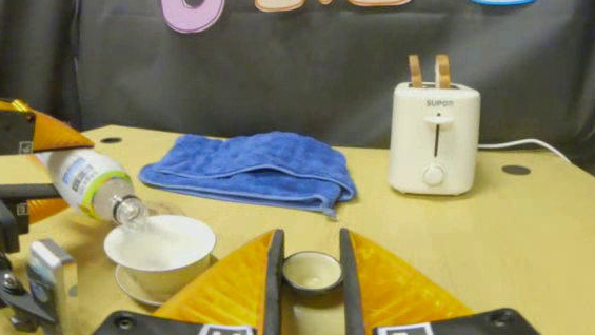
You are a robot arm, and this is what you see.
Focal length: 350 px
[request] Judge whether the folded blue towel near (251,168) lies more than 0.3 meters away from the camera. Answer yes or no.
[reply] yes
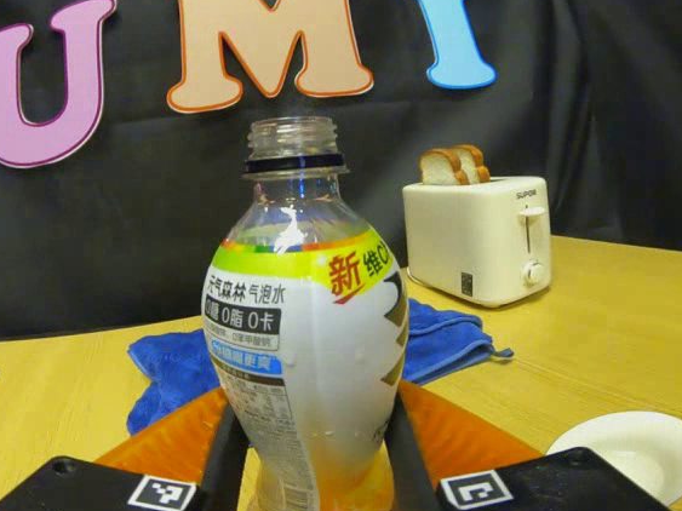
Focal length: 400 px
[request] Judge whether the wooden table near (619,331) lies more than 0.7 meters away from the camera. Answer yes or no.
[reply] no
